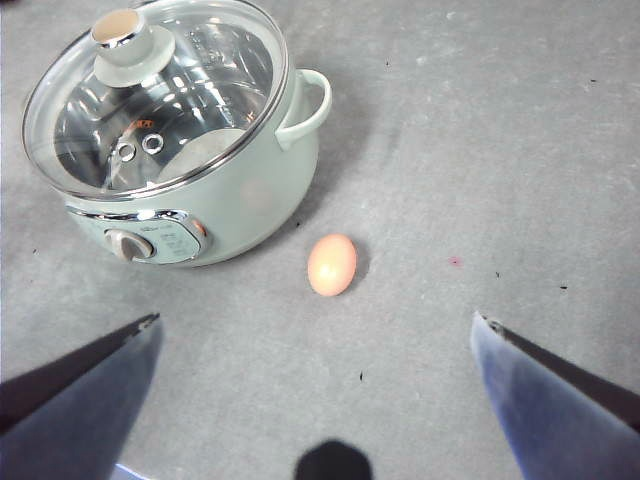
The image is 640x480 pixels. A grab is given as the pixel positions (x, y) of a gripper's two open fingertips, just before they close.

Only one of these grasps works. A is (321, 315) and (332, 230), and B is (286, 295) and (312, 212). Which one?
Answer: A

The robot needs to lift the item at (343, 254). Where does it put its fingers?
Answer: [[301, 272], [368, 270]]

